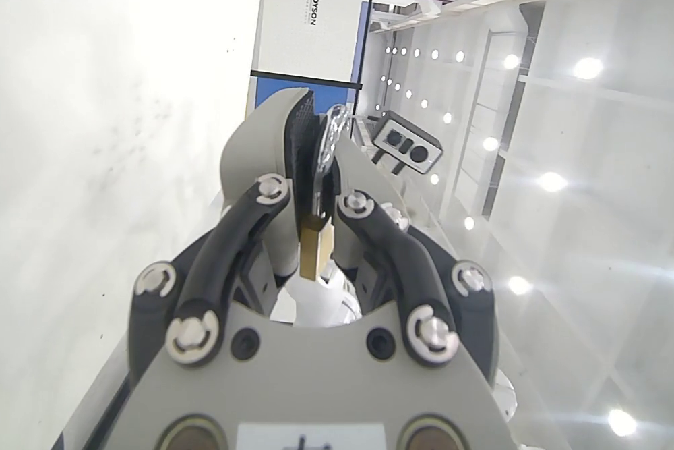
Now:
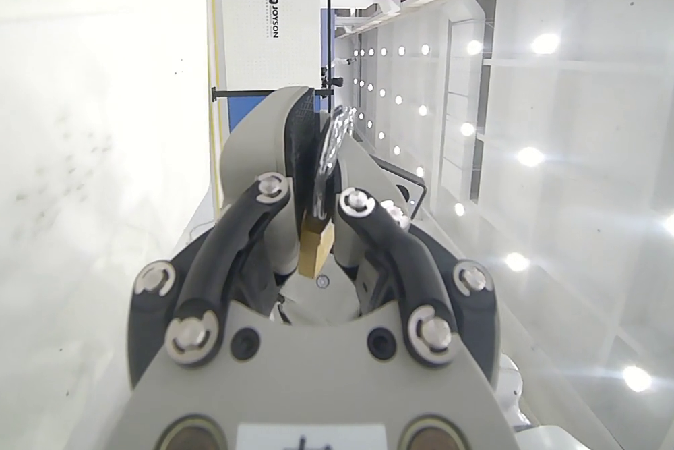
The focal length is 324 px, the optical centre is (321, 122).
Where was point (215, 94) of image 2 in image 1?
[251, 72]
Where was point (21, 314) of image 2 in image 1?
[83, 256]
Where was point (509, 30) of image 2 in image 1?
[551, 49]
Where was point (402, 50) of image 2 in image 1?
[435, 54]
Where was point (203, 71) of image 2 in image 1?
[250, 49]
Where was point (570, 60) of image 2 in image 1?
[610, 89]
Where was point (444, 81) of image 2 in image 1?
[474, 91]
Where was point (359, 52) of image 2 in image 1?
[391, 50]
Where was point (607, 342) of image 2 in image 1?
[598, 381]
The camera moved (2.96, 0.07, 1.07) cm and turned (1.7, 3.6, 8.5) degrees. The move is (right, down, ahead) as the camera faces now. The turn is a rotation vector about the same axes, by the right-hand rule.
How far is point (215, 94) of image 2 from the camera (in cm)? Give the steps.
Same point in image 1: (251, 72)
Lens distortion: small
Without the rotation = (251, 72) rotated by (-1.7, -3.6, -8.5) degrees = (224, 94)
Disparity in x = 224 − 215 = 9 px, too small to triangulate
Depth by eye ≈ 304.8 cm
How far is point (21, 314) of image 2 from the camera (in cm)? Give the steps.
Same point in image 1: (83, 256)
Lens distortion: too large to triangulate
Depth by eye ≈ 18.8 cm
